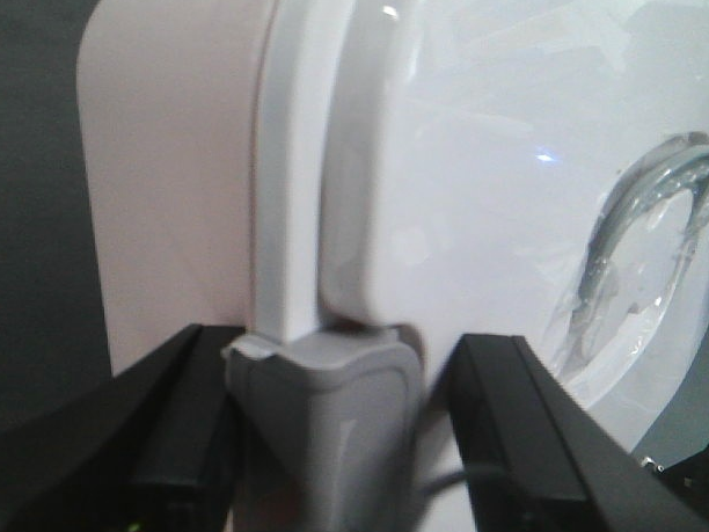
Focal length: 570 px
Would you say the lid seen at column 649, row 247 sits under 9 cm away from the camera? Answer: No
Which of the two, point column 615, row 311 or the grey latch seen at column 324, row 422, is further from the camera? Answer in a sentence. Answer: When point column 615, row 311 and the grey latch seen at column 324, row 422 are compared by camera distance, the farther is point column 615, row 311.
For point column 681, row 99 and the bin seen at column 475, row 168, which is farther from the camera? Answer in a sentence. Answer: Comparing how far point column 681, row 99 and the bin seen at column 475, row 168 are from the camera, the farther is point column 681, row 99.
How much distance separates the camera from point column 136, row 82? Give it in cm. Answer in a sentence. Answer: Point column 136, row 82 appears at a camera distance of 9.5 cm.
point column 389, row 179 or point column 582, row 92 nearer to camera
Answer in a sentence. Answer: The nearer to the camera, of point column 389, row 179 and point column 582, row 92, is point column 389, row 179.
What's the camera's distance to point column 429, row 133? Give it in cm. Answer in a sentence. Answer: Measured from the camera, point column 429, row 133 is 8.8 cm away.
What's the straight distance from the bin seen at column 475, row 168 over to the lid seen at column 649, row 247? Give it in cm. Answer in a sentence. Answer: Going straight from the bin seen at column 475, row 168 to the lid seen at column 649, row 247 covers 12.4 cm.
